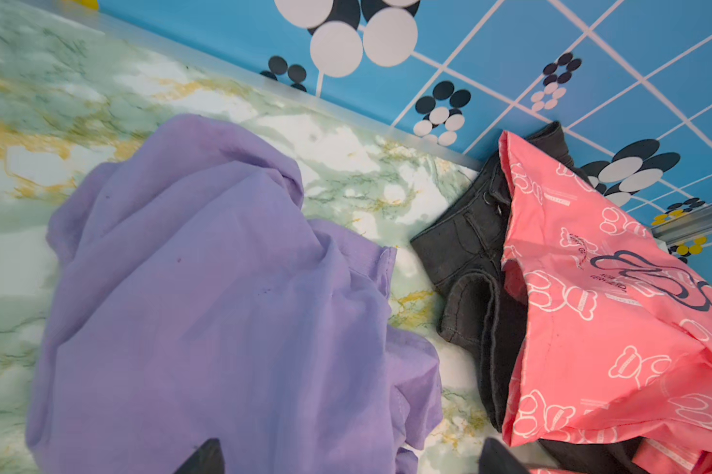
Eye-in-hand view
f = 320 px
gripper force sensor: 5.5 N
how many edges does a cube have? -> twelve edges
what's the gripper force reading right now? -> the gripper force sensor reads 5.5 N.
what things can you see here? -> purple cloth, dark garment, pink printed bag or fabric, marbled surface, blue patterned backdrop
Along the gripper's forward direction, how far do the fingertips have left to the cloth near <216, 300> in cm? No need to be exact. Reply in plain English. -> That'd be 11 centimeters.
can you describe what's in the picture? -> a crumpled purple cloth lies on a green and white marbled surface beside a dark garment and a pink item with white bear outlines, with a blue patterned backdrop behind them and dark gripper tips at the bottom edge.
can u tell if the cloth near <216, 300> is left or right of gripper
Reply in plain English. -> I'm going with left.
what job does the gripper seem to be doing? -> handling or sorting clothes
